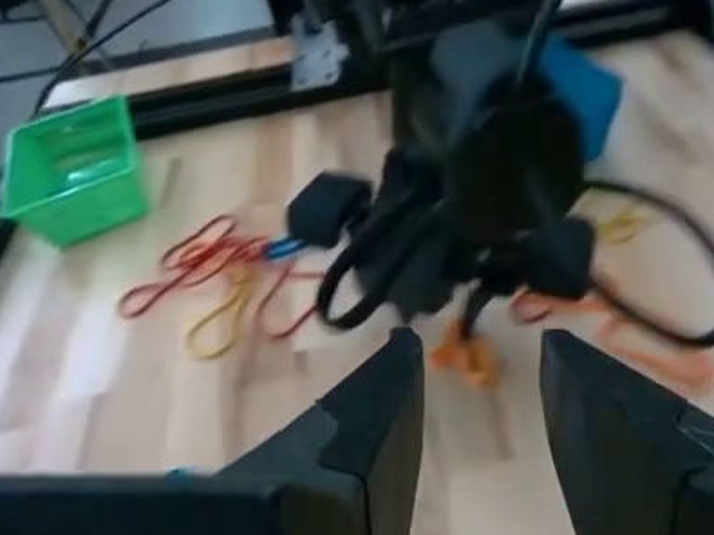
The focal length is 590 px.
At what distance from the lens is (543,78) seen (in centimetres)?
21.3

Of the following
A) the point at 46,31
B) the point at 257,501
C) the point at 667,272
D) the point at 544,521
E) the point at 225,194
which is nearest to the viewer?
the point at 257,501

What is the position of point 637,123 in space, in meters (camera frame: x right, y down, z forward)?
(0.260, -0.134, 0.512)

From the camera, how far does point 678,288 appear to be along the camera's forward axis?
1.266 feet

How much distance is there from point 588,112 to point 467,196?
11.09 inches

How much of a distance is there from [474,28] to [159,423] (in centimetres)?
32.3

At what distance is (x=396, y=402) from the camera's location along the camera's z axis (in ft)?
0.251

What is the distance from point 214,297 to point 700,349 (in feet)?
1.167

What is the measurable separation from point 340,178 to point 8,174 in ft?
1.138

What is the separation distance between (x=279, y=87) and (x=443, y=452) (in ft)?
1.488

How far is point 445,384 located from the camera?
37.9 centimetres

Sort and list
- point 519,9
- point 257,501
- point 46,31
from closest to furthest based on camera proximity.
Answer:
point 257,501 < point 519,9 < point 46,31

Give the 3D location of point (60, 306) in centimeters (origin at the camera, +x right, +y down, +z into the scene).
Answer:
(-24.0, 3.1, 51.1)

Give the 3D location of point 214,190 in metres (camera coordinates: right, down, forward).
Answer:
(-0.133, -0.073, 0.575)

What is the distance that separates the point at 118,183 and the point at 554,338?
50.4 cm

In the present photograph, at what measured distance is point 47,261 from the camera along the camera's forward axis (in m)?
0.556

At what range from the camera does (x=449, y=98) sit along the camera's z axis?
221 millimetres

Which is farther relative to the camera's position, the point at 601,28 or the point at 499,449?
the point at 601,28

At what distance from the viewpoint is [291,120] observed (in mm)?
632

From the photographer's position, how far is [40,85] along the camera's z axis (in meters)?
2.806

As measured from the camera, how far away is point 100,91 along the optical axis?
2.491 feet

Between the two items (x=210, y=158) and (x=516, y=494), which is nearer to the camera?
(x=516, y=494)

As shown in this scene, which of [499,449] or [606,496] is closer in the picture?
[606,496]
